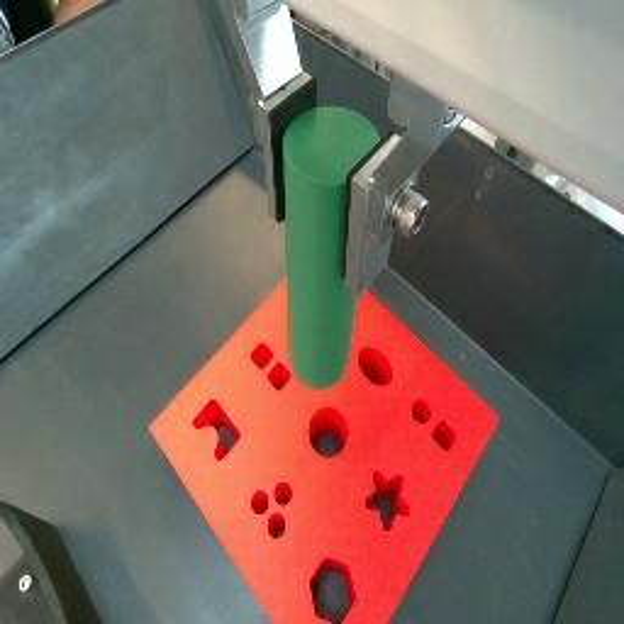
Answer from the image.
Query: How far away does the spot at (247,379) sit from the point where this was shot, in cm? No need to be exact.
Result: ~37 cm
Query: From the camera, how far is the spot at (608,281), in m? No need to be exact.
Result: ~0.31 m
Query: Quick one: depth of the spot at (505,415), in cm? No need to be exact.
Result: ~40 cm
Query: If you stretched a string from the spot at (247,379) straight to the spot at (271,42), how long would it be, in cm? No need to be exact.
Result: ~27 cm
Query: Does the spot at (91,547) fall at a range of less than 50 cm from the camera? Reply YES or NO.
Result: YES
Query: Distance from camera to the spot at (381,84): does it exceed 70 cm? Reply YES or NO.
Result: NO
